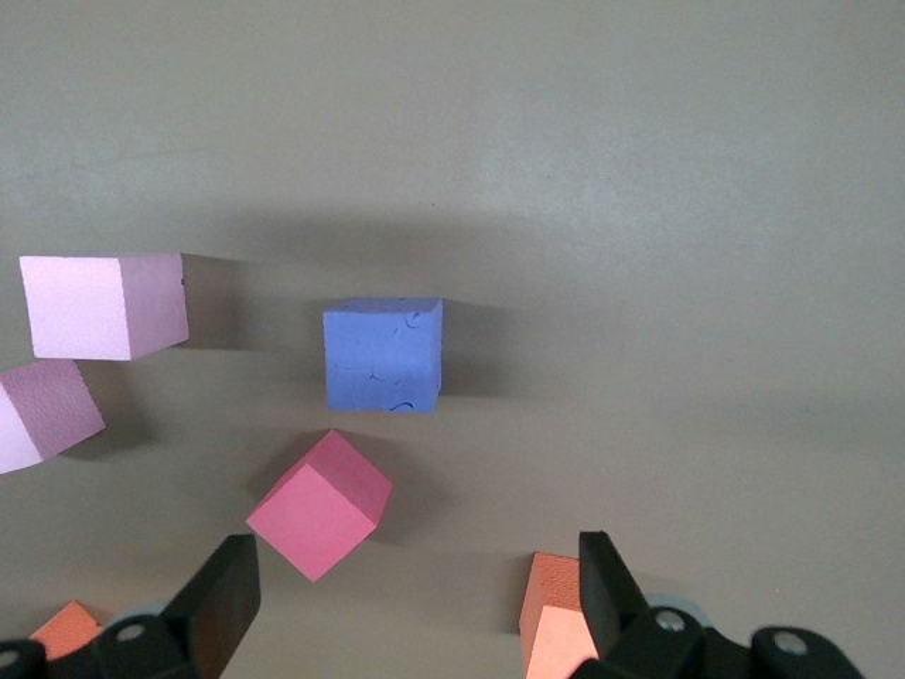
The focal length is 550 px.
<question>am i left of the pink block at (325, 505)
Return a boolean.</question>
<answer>false</answer>
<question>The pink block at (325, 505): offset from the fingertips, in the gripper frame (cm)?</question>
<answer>6.7 left; 6.0 down; 16.5 forward</answer>
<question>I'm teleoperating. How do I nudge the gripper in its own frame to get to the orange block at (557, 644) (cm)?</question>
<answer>7.7 right; 15.3 down; 16.4 forward</answer>
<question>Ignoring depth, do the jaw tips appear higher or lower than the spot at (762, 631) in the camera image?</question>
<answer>higher</answer>
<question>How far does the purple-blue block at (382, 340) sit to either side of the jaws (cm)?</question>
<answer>2.9 left</answer>
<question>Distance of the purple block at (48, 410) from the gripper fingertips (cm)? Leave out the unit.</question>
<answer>31.5</answer>
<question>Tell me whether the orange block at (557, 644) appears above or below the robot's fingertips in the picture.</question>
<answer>below</answer>
